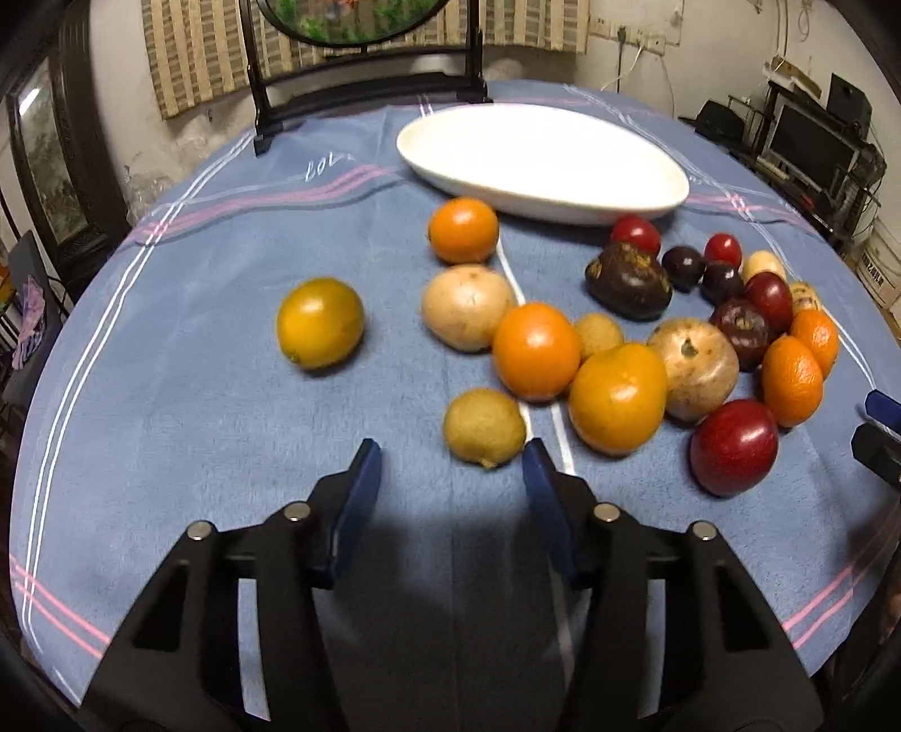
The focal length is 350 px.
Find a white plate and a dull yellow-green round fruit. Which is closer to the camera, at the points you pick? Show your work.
White plate: at (549, 164), depth ~ 27.2 cm
Dull yellow-green round fruit: at (483, 428), depth ~ 11.1 cm
Comparison: 11.1 < 27.2
Closer to the camera: dull yellow-green round fruit
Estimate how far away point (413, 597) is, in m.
0.091
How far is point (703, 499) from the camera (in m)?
0.104
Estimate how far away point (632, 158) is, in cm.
27.6
